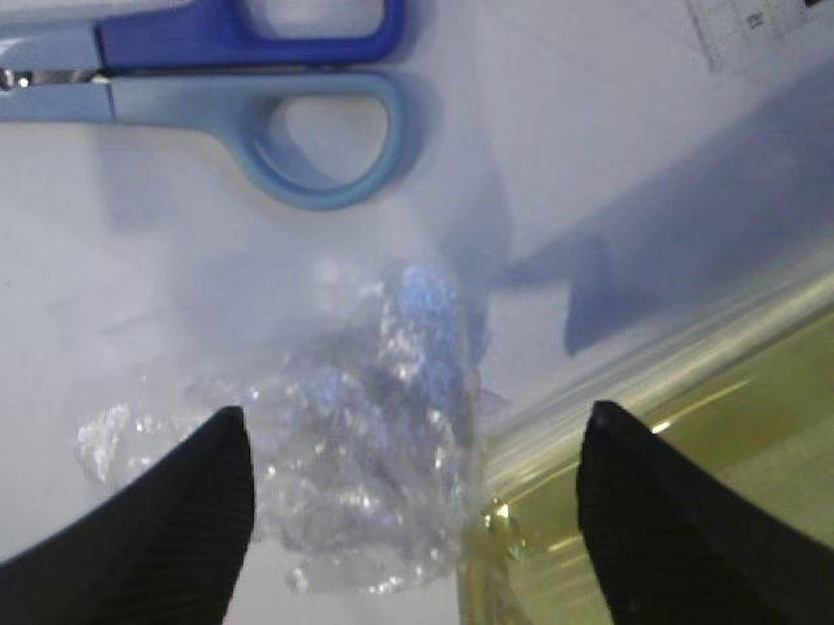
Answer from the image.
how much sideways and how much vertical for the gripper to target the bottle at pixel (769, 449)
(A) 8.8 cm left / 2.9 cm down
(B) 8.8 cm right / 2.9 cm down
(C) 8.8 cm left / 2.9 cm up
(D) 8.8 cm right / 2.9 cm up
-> B
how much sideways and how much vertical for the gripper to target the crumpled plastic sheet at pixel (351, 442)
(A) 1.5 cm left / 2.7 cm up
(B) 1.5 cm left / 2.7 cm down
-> B
